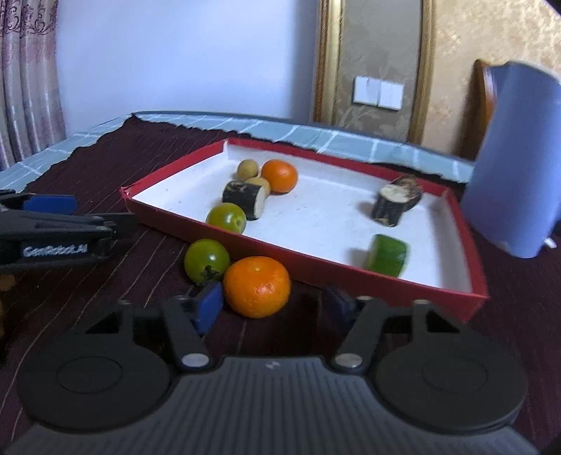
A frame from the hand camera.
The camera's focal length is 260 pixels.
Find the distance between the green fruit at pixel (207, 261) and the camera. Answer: Close to 17.6 cm.
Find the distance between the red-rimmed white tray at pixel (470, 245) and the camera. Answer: Close to 18.3 cm.
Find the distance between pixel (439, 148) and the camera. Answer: Close to 87.0 cm.
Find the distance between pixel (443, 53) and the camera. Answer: Close to 65.9 cm.
